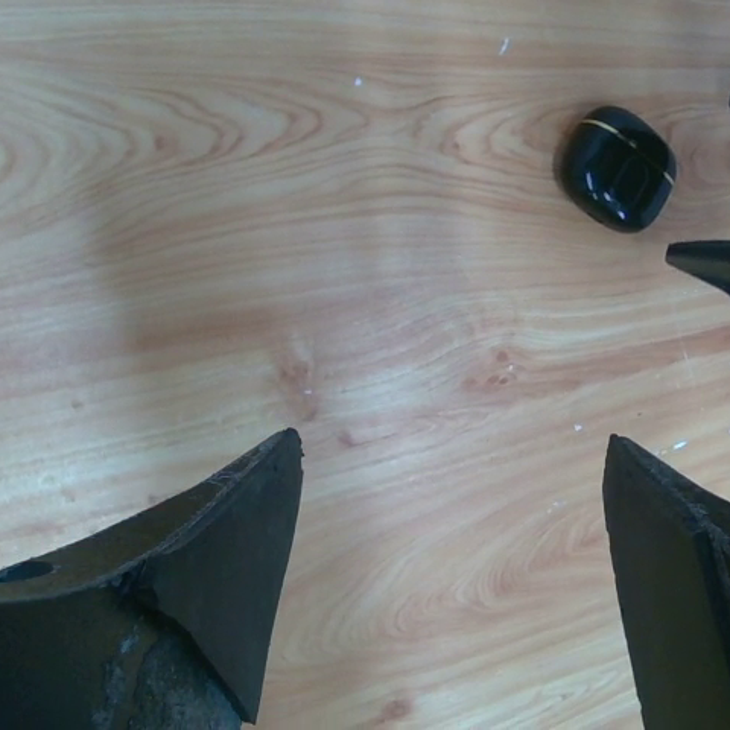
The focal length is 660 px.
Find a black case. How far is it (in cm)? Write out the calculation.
Position in the image: (618, 168)
Edge pixels: (570, 136), (665, 202)
Size in pixels = sqrt((665 - 570)^2 + (202 - 136)^2) = 116 px
Real size ≈ 5.2 cm
Depth = focal length * real size / size in pixels = 660 * 5.2 / 116 = 29.6 cm
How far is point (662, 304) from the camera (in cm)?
33.1
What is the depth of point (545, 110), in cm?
28.1
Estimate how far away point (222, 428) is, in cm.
25.2
